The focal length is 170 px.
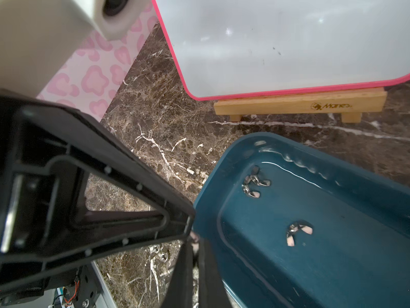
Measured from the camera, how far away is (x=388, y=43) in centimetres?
17.4

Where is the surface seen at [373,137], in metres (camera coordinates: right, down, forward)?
(0.205, -0.019, 0.228)

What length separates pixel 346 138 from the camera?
240 mm

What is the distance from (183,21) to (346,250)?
323 mm

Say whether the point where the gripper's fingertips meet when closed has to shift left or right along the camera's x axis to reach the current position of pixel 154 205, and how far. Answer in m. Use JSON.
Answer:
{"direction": "left", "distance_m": 0.017}

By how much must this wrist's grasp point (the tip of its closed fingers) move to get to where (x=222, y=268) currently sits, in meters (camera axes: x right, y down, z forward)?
(0.027, 0.074, 0.108)

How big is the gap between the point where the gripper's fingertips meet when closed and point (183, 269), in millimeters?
23

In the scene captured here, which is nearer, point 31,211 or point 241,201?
point 31,211

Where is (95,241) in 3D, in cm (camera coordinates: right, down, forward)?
(-4.8, 3.6, 7.2)

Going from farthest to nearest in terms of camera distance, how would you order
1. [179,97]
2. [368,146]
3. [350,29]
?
[179,97] > [368,146] > [350,29]

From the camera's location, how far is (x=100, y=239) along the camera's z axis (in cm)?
7.4

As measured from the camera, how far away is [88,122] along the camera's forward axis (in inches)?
3.12

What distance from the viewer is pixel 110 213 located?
0.307 ft

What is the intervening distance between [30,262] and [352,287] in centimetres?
27.1

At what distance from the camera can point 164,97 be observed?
43.7 cm

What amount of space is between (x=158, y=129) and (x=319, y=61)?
318mm

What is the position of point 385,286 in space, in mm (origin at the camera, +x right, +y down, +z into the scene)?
(175, 120, 183)

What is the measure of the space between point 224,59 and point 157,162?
236mm

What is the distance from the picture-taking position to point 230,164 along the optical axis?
250 millimetres

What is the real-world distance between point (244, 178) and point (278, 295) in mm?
139

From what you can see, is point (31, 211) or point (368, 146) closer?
point (31, 211)

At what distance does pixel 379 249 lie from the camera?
19.2 cm

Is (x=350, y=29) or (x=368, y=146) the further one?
(x=368, y=146)

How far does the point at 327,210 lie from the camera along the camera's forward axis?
0.22m

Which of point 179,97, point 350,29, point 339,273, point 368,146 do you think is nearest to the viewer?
point 350,29

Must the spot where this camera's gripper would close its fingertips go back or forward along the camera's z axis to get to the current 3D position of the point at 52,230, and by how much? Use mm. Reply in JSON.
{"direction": "back", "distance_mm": 26}

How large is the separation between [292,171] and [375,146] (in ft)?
0.30
